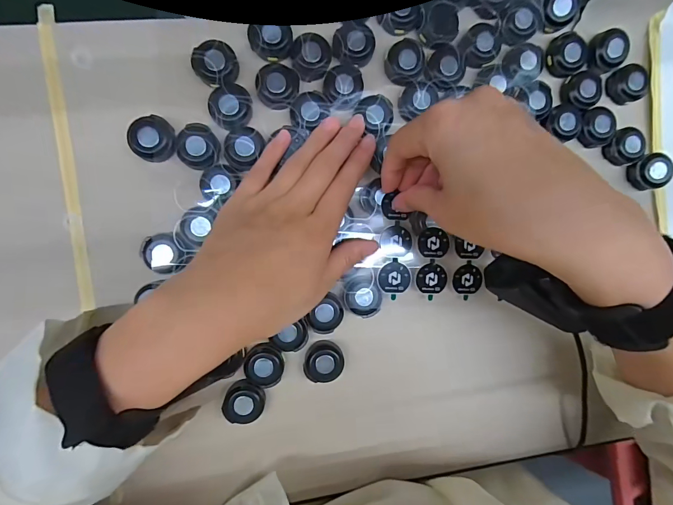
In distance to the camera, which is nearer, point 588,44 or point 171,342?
point 171,342

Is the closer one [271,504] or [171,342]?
[171,342]

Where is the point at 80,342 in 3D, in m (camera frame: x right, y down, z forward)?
(-0.130, 0.046, 0.172)

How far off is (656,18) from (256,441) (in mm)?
455

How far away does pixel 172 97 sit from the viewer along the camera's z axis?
24.0 centimetres

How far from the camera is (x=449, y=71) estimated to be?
0.841 ft

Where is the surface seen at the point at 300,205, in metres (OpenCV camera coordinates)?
(-0.023, -0.030, 0.212)

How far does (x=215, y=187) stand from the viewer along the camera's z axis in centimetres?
23.8

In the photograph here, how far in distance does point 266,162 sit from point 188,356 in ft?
0.437

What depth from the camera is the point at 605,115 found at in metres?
0.270

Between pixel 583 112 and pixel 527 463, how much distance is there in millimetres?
833

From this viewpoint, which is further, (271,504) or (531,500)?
(531,500)

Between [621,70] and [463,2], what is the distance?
0.464 feet

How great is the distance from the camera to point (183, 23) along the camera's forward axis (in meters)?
0.230

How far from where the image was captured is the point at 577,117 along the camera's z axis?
0.880 feet

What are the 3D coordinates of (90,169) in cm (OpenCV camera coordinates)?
(-17.8, -6.0, 24.6)

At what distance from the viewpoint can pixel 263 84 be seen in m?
0.241

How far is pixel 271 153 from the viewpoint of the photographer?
234 mm

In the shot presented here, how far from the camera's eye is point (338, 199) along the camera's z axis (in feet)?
0.739

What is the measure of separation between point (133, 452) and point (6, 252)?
667 mm

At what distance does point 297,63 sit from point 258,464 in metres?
0.298

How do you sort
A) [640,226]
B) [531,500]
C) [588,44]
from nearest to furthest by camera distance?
[640,226], [531,500], [588,44]

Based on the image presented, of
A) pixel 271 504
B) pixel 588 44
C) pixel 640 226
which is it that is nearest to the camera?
pixel 640 226
